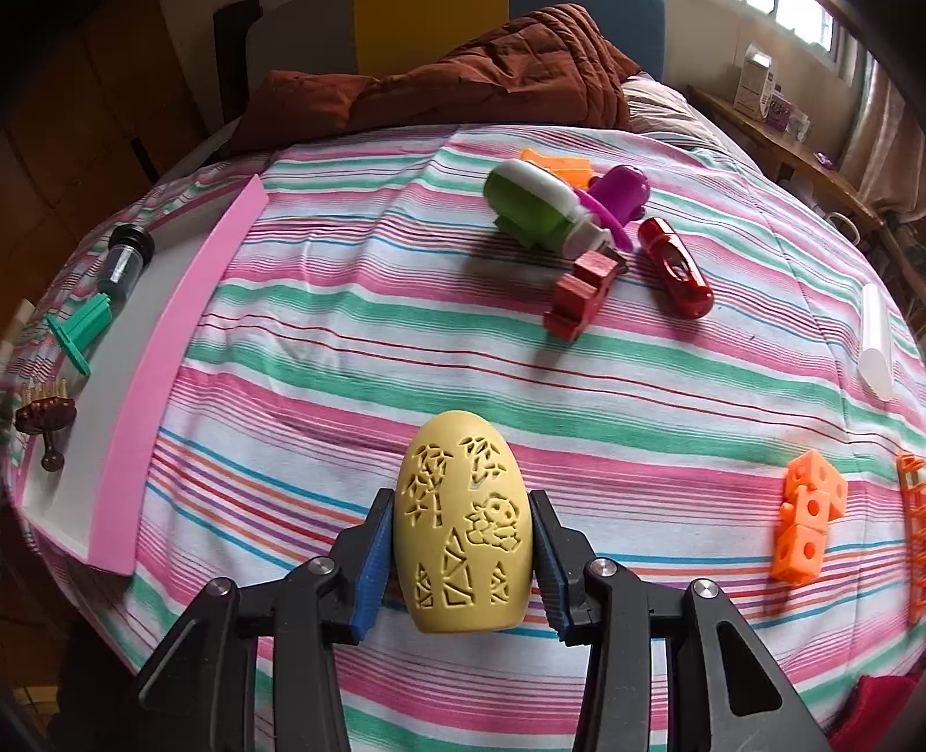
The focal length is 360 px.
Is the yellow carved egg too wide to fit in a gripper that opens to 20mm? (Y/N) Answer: Y
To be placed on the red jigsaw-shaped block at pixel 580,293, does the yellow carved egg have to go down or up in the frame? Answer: Up
